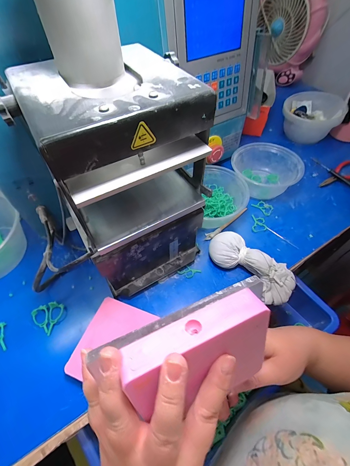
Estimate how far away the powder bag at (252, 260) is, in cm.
35.9
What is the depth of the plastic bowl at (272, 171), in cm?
47.6
